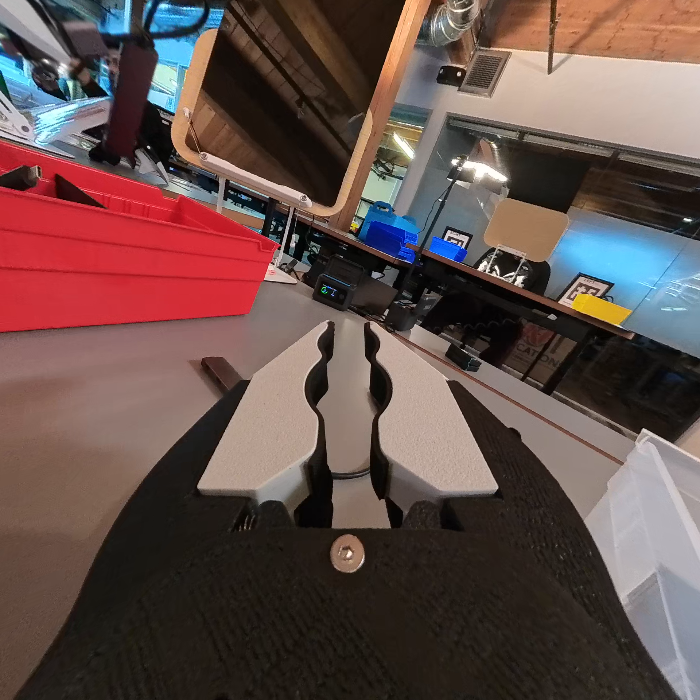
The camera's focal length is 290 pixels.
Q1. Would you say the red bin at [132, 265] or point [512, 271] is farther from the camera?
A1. Probably point [512, 271].

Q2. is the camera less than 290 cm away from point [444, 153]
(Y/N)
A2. N

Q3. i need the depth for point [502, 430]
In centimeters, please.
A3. That's 7.8 cm.

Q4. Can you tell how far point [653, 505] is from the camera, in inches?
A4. 6.2 in or so.

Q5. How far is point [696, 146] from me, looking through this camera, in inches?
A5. 101.3 in from the camera.

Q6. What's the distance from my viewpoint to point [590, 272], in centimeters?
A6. That's 314.6 cm.

